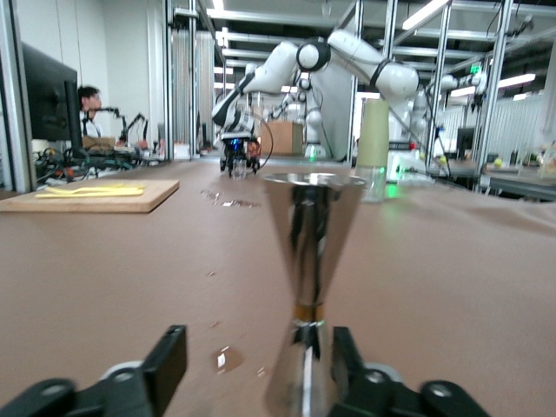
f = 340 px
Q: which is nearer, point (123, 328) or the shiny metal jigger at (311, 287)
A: The shiny metal jigger at (311, 287).
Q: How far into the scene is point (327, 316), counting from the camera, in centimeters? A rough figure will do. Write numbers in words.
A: Twenty-six centimetres.
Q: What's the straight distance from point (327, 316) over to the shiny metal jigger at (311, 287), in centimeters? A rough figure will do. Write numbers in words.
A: Eleven centimetres.
